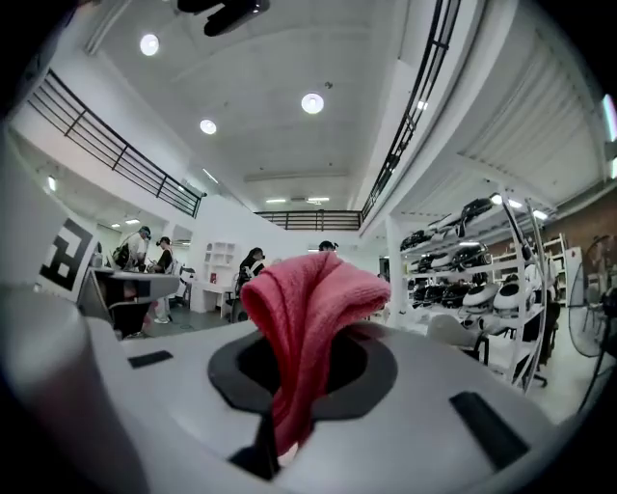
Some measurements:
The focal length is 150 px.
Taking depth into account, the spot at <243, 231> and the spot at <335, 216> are 3.50 m apart.
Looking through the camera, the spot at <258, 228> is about 3.79 m away.
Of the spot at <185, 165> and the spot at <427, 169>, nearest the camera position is the spot at <427, 169>.
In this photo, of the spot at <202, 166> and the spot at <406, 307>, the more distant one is the spot at <202, 166>.
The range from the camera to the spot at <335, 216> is 5.63 m.
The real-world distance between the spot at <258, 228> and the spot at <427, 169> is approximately 3.74 m.
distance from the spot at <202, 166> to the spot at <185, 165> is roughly 0.72 m
